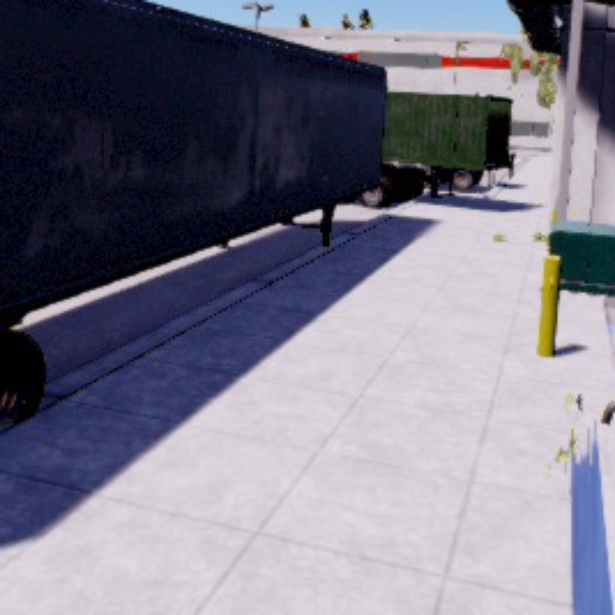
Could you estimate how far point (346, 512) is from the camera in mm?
5585

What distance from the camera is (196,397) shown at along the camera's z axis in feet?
24.4

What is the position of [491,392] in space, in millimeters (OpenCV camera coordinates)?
(1910, 810, 7812)

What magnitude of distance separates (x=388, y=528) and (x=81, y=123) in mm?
4296

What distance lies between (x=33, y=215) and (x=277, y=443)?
111 inches

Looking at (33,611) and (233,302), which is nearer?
(33,611)

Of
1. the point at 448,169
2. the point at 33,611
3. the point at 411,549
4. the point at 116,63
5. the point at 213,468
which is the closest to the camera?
the point at 33,611

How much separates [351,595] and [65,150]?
4291mm

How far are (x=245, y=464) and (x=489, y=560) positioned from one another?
203 centimetres

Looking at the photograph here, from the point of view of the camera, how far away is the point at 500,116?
21785 mm

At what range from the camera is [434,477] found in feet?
20.0

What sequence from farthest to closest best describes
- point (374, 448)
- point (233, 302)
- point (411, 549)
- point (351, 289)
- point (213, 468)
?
point (351, 289) → point (233, 302) → point (374, 448) → point (213, 468) → point (411, 549)

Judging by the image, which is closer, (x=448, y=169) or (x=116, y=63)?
(x=116, y=63)

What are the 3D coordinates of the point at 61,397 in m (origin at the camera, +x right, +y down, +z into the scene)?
(-2.24, 0.74, 7.26)

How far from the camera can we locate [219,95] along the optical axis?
9097 millimetres

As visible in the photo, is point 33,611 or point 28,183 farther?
point 28,183

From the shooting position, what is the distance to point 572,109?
12.8 m

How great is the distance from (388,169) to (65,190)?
1696 cm

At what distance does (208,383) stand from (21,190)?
8.87 ft

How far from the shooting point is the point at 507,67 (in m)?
68.5

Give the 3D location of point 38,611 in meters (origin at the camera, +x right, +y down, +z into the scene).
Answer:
(-1.44, 1.58, 4.56)

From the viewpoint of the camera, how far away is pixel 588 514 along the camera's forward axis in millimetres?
3755

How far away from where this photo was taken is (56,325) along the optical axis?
1020 centimetres
